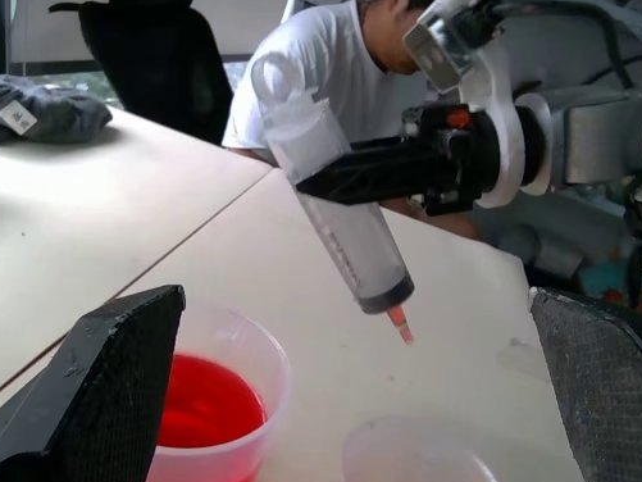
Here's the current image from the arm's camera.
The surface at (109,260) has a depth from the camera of 42.5 cm.
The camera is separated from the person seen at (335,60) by 94.6 cm.
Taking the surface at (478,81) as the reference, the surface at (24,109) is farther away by 26.6 cm.
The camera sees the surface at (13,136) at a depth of 55.9 cm.
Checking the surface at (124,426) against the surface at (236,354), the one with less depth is the surface at (124,426).
